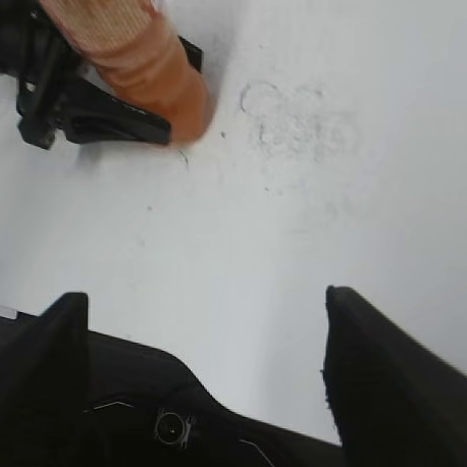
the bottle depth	27 centimetres
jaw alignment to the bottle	left by 4 centimetres, then up by 5 centimetres
